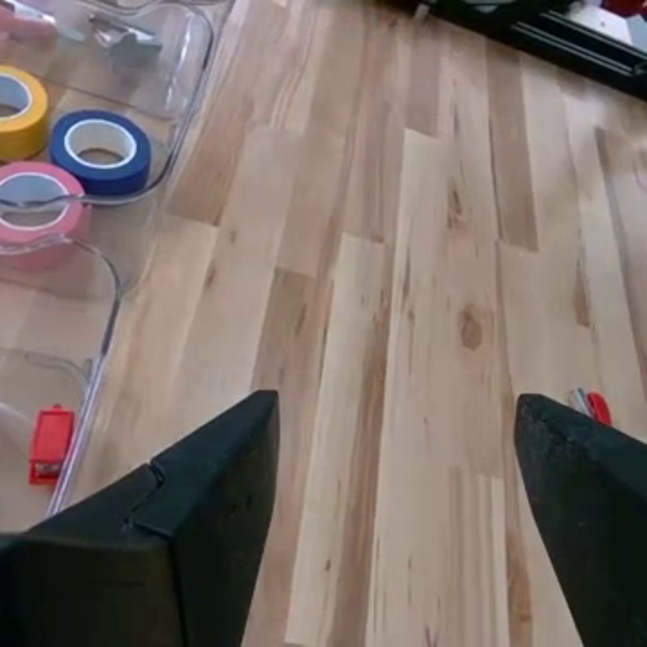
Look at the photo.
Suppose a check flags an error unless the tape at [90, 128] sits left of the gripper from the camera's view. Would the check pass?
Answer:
Yes.
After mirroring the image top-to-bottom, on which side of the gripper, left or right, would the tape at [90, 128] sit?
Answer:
Left.
